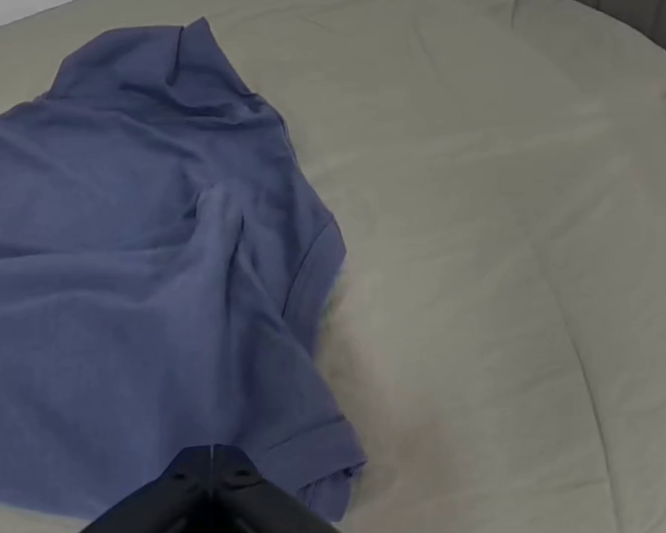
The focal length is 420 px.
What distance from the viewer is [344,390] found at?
0.186m

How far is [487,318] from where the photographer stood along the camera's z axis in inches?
8.56

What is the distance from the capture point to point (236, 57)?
400 mm

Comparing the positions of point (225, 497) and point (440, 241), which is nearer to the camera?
point (225, 497)

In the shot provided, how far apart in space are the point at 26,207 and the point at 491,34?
558mm

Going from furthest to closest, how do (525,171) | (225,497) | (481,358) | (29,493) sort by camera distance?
1. (525,171)
2. (481,358)
3. (29,493)
4. (225,497)

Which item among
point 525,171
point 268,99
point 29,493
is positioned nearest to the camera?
point 29,493

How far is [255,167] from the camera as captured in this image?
270 mm

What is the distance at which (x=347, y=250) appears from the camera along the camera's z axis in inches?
9.37

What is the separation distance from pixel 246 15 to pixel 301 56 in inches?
6.96

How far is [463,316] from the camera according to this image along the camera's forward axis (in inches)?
8.54

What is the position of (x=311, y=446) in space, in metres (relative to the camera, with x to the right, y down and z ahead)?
(-0.006, 0.071, 0.158)

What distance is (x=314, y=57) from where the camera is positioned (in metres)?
0.403

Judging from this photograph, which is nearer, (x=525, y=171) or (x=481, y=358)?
(x=481, y=358)

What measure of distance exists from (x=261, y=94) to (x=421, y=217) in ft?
0.613

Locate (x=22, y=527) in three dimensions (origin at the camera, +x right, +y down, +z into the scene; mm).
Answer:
(-125, 116, 121)

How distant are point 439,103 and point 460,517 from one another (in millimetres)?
314

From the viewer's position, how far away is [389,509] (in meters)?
0.155

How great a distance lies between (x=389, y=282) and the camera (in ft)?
0.745

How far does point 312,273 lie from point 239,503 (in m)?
0.149

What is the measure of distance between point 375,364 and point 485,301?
0.243 feet

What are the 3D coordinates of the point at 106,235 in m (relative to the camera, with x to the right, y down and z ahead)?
(-0.136, -0.020, 0.228)

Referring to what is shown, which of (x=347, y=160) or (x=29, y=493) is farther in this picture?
(x=347, y=160)
